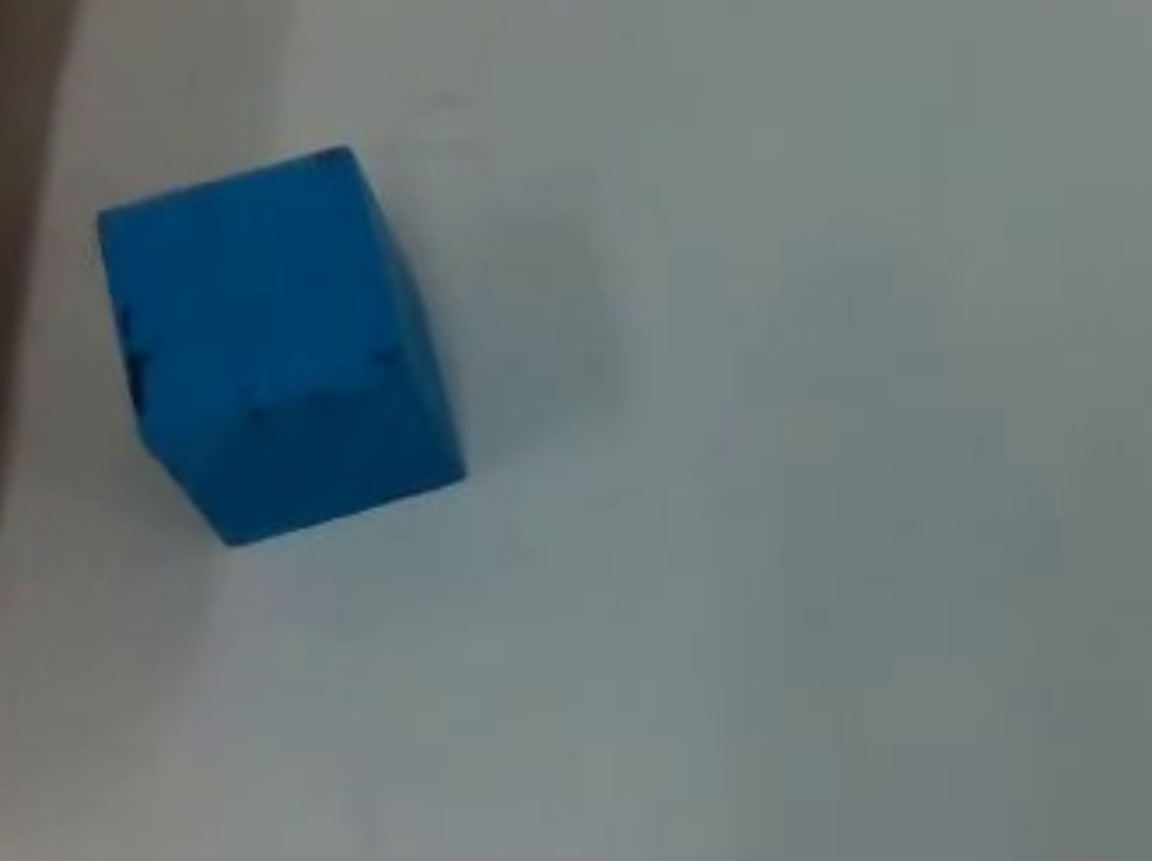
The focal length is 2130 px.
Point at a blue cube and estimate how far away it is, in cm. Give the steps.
Pixel: (288, 400)
Edges: (229, 180), (322, 521)
Apparent size = sqrt((322 - 229)^2 + (521 - 180)^2) = 353 px
Real size: about 6.7 cm
Distance from the camera = focal length * real size / apparent size = 2130 * 6.7 / 353 = 40.4 cm
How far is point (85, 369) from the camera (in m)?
0.444
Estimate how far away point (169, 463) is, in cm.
39.2
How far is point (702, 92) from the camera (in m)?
0.465
